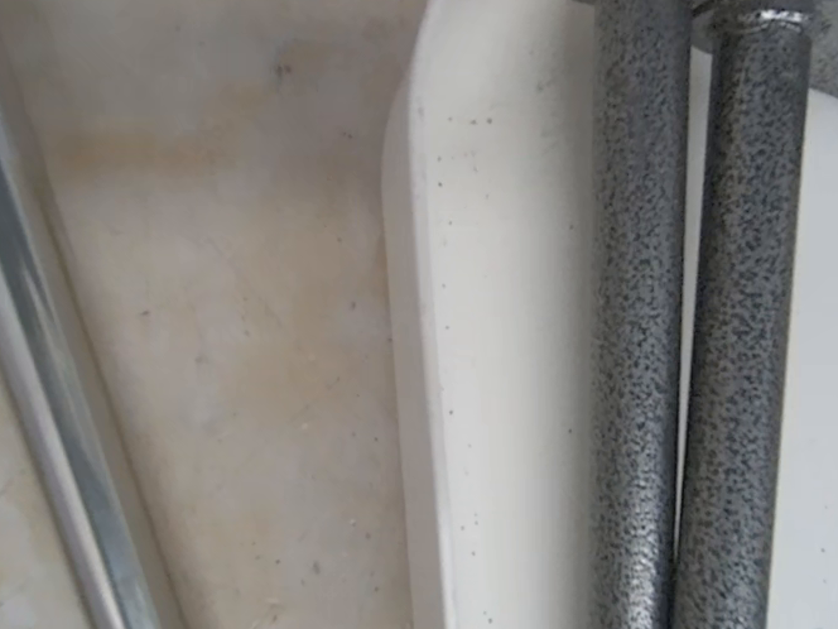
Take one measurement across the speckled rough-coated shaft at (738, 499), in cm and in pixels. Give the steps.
Real size ≈ 2.0 cm
Opposite edges: (681, 496), (773, 502)
Size in pixels = √((773 − 681)² + (502 − 496)²) = 92 px
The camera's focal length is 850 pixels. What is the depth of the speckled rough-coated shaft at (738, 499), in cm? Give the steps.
Distance from the camera = focal length × real size / size in pixels = 850 × 2.0 / 92 = 18.5 cm
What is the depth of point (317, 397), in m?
0.21
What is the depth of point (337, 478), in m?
0.22
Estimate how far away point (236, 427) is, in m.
0.21
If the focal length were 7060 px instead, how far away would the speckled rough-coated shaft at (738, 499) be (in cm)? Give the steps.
Distance from the camera = focal length × real size / size in pixels = 7060 × 2.0 / 92 = 153.5 cm
